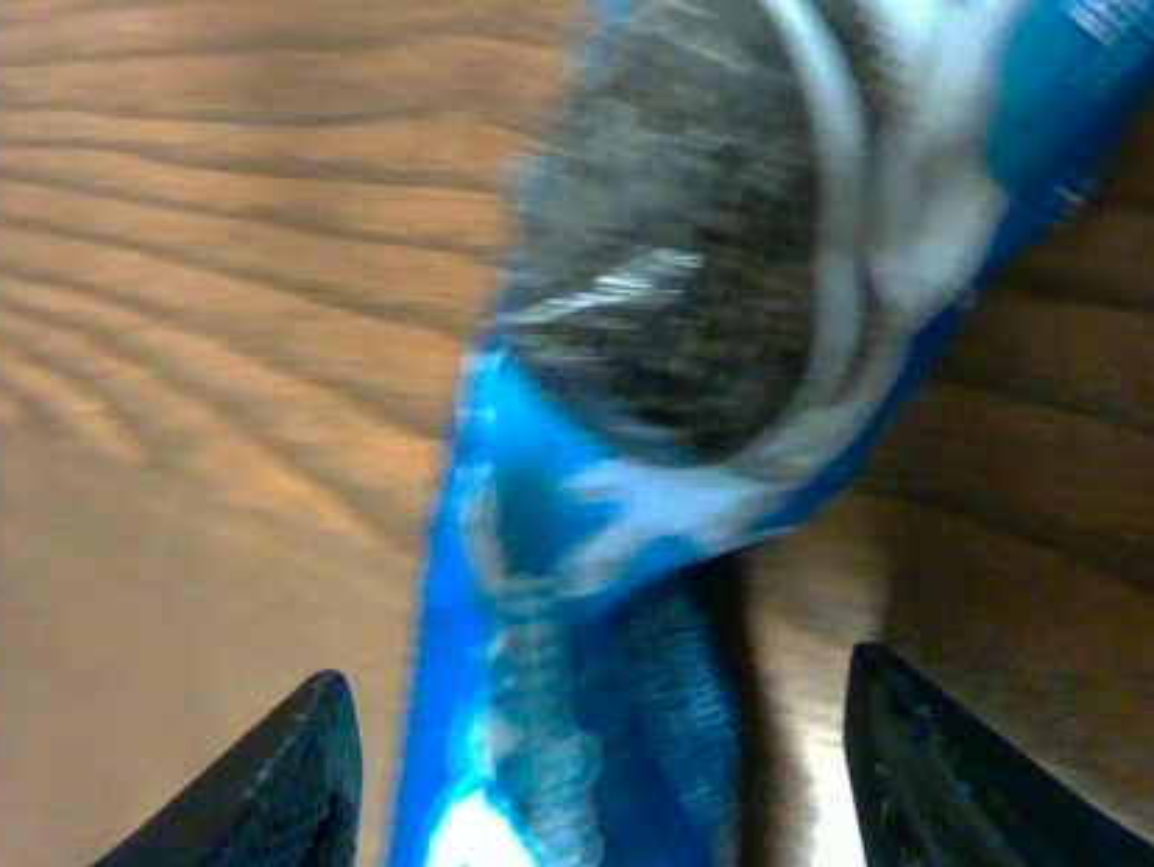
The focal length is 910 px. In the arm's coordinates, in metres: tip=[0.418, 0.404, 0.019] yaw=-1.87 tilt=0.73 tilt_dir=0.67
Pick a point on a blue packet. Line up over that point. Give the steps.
Blue packet: at (859, 76)
Where the gripper would land: (575, 740)
Offset right in the image ≈ 0.032 m
Offset up in the image ≈ 0.061 m
Image right, in the arm's axes = (cos(yaw), sin(yaw)) = (cos(-1.87), sin(-1.87)) = (-0.295, -0.956)
Image up, in the arm's axes = (-sin(yaw), cos(yaw)) = (0.956, -0.295)
Move = offset right · image right + offset up · image up = 0.032 · (-0.295, -0.956) + 0.061 · (0.956, -0.295) = (0.049, -0.049) m
Target = tip + move = (0.418, 0.404) + (0.049, -0.049) = (0.467, 0.355) m
Length of the move = √(0.049² + (-0.049)²) = 0.069 m
Lined up to begin with (within 0.02 m)? 0.069 ≥ 0.02, so no
